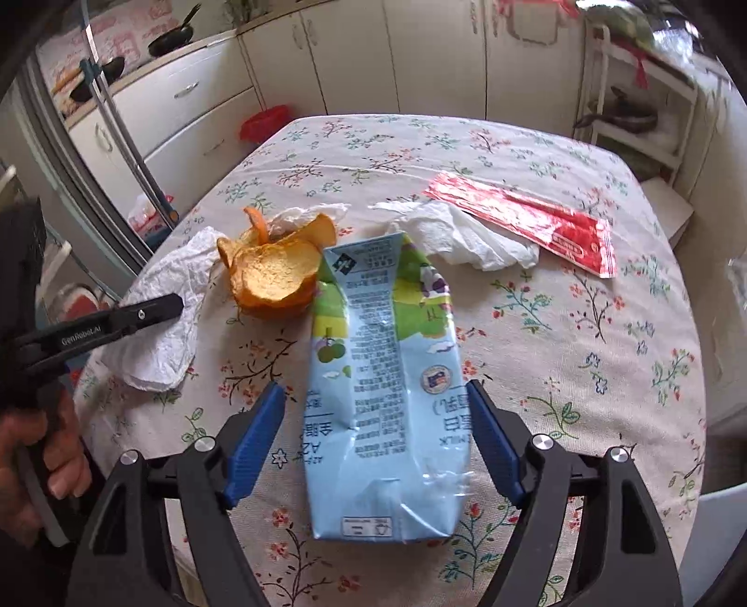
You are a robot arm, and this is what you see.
Q1. With the orange peels near column 276, row 276 as the reference, is the long red wrapper near column 528, row 220 to its left or right in the image?
A1. right

Q2. On the screen, to get to the flattened light-blue milk carton near column 383, row 374, which vertical direction does the orange peels near column 276, row 276 need to take?
A2. down

Q3. To place the long red wrapper near column 528, row 220 at the flattened light-blue milk carton near column 383, row 374, which direction across the image would it travel, left or right?
A3. left

Q4. In the displayed image, does the long red wrapper near column 528, row 220 lie down or up relative to the flattened light-blue milk carton near column 383, row 374?
A4. up

Q5. The flattened light-blue milk carton near column 383, row 374 doesn't move, so does the long red wrapper near column 528, row 220 have to travel farther from the camera or closer to the camera to get to it?
A5. closer

